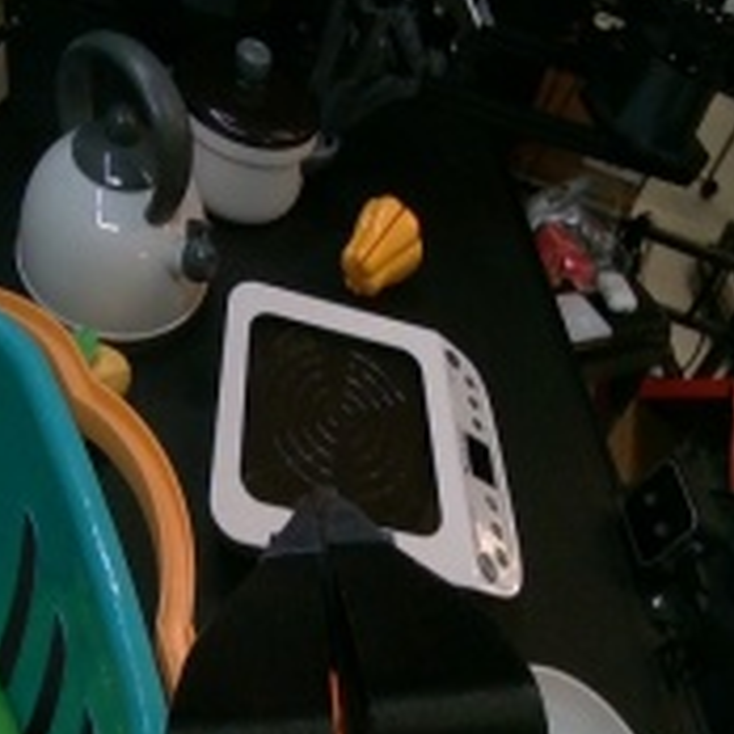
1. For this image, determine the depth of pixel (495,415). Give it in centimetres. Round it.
48 centimeters.
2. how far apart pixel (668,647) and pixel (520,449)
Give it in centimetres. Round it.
13 centimeters.
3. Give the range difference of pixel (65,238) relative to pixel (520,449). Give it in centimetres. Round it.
-11 centimeters.
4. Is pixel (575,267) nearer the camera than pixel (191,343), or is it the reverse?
Pixel (191,343).
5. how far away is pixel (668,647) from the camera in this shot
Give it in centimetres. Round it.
40 centimeters.
